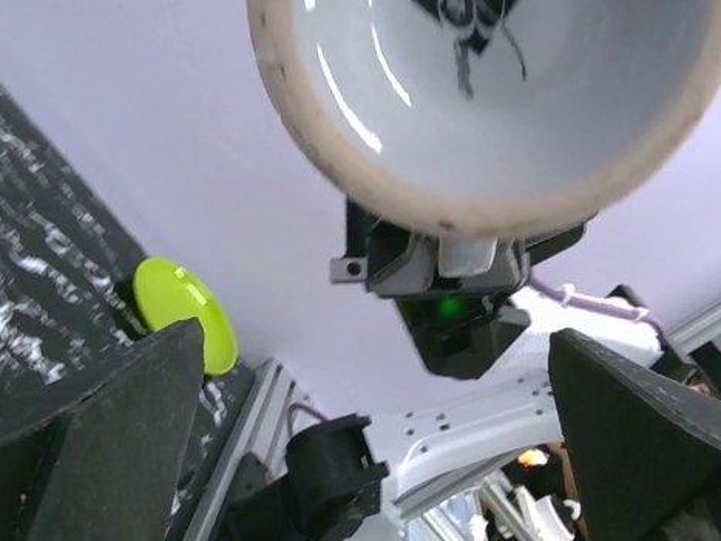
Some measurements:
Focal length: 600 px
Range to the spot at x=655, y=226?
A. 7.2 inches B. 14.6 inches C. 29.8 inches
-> C
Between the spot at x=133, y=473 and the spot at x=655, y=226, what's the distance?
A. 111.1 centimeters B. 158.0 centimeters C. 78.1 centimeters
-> C
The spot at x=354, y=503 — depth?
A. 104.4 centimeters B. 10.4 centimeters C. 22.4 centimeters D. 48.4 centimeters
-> D
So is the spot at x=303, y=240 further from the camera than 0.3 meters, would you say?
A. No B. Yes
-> B
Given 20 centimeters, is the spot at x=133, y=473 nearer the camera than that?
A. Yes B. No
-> A
